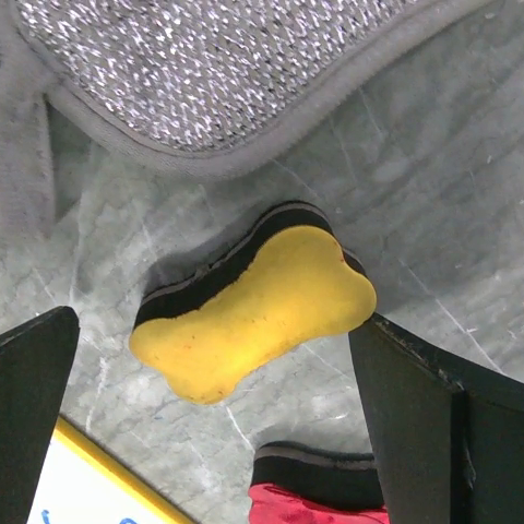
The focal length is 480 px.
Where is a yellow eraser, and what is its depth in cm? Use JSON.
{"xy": [259, 301], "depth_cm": 12.7}
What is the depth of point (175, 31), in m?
0.103
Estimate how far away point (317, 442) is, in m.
0.186
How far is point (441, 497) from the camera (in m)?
0.084
